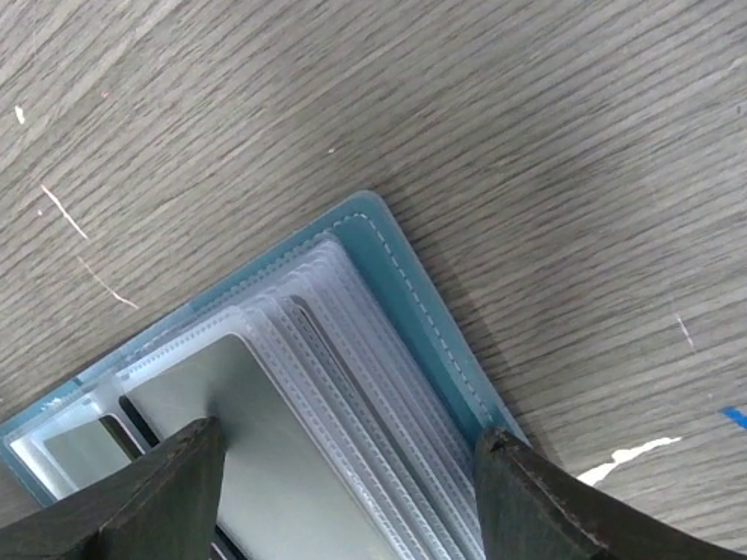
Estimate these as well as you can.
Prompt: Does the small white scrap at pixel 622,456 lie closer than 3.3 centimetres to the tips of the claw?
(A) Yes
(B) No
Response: (B)

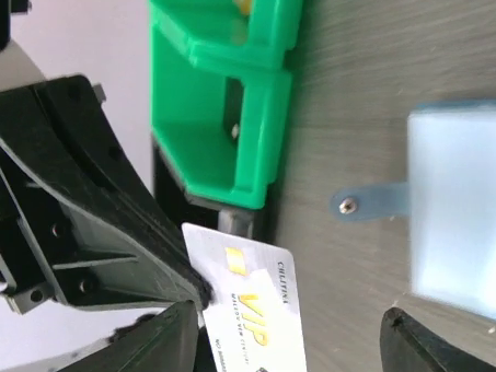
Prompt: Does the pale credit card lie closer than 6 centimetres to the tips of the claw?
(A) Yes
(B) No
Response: (A)

